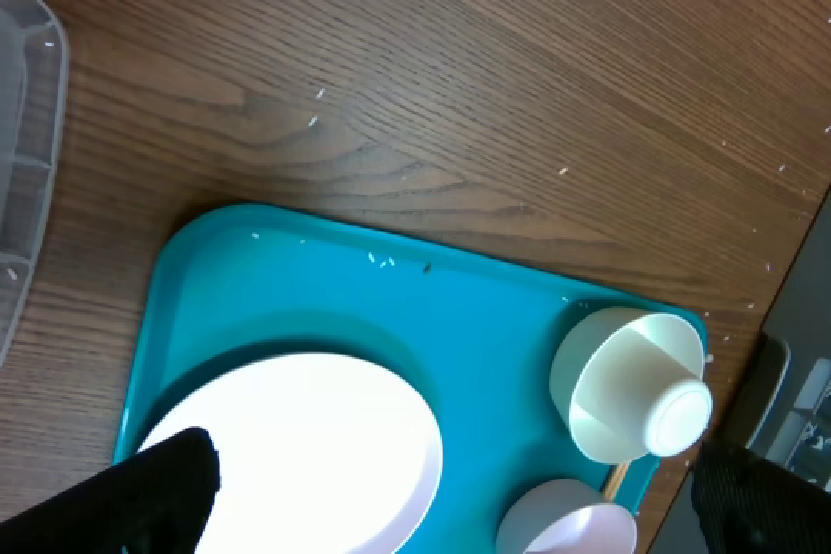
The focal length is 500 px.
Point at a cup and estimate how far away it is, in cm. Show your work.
Location: (564, 520)
Opposite edges: (505, 516), (631, 516)
Apparent size = 631 − 505 = 126 px
True size ≈ 10.0 cm
Distance from the camera = focal length × true size / apparent size = 500 × 10.0 / 126 = 39.7 cm
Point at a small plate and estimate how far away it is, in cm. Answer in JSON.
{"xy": [320, 423], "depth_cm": 30.6}
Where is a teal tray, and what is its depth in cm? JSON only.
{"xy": [279, 282], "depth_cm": 27.8}
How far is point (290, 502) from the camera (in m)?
0.32
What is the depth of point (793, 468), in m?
0.42
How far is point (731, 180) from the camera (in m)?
0.39
